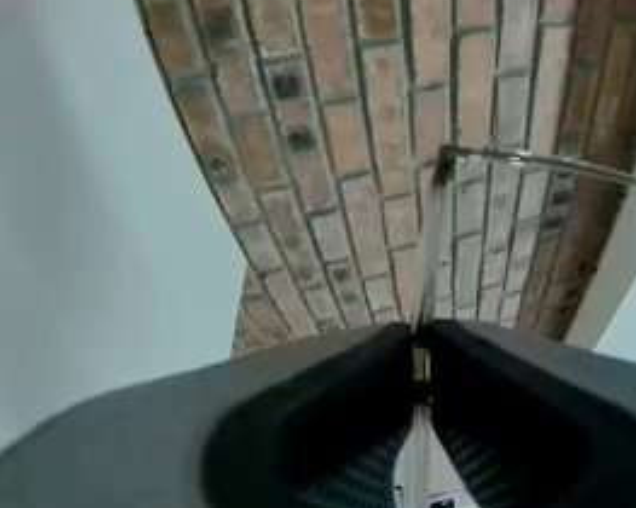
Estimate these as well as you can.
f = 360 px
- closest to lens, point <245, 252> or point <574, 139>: point <574, 139>
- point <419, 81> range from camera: 16 inches
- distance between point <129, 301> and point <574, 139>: 25 inches
